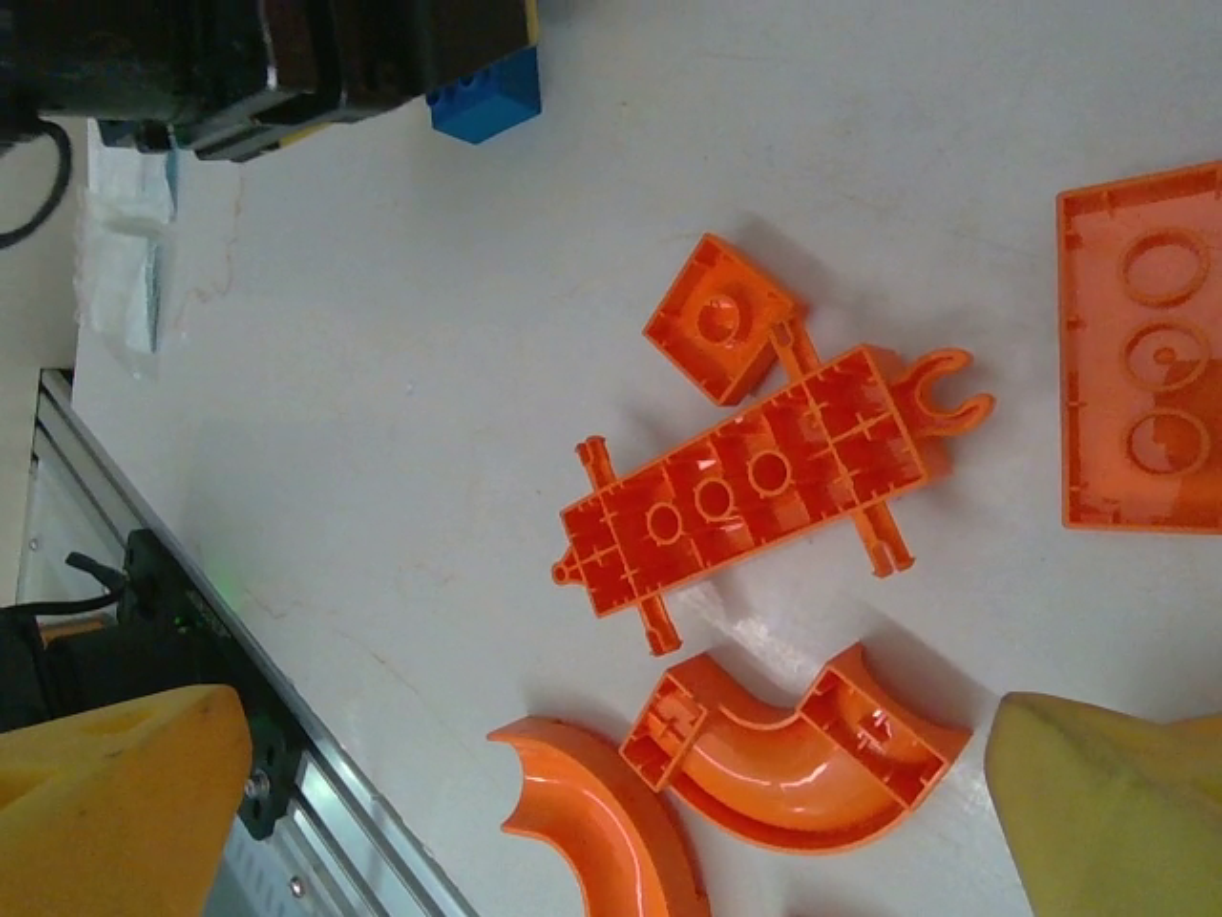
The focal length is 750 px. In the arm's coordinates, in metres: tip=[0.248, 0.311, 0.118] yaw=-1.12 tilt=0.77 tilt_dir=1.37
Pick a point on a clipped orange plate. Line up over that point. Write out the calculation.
Clipped orange plate: pixel (1138, 239)
Spot straight below the gripper: (889, 592)
Gap right in the picture ~ 0.047 m
Gap up in the picture ~ 0.073 m
Picture right, in the arm's axes = (cos(yaw), sin(yaw)) = (cos(-1.12), sin(-1.12)) = (0.436, -0.900)
Picture up, in the arm's axes = (-sin(yaw), cos(yaw)) = (0.900, 0.436)
Move = gap right * picture right + gap up * picture up = 0.047 * (0.436, -0.900) + 0.073 * (0.900, 0.436) = (0.086, -0.010) m
Goal = tip + move = (0.248, 0.311) + (0.086, -0.010) = (0.334, 0.301) m
Length of the move = sqrt(0.086**2 + (-0.010)**2) = 0.087 m
Lined up to begin with (within 0.02 m)? 0.087 >= 0.02, so no
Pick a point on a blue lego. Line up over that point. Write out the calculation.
Blue lego: pixel (499, 96)
Spot straight below the gripper: (889, 592)
Gap right in the picture ~ -0.112 m
Gap up in the picture ~ 0.140 m
Picture right, in the arm's axes = (cos(yaw), sin(yaw)) = (cos(-1.12), sin(-1.12)) = (0.436, -0.900)
Picture up, in the arm's axes = (-sin(yaw), cos(yaw)) = (0.900, 0.436)
Move = gap right * picture right + gap up * picture up = -0.112 * (0.436, -0.900) + 0.140 * (0.900, 0.436) = (0.077, 0.162) m
Goal = tip + move = (0.248, 0.311) + (0.077, 0.162) = (0.325, 0.473) m
Length of the move = sqrt(0.077**2 + 0.162**2) = 0.179 m
Lined up to begin with (within 0.02 m)? 0.179 >= 0.02, so no
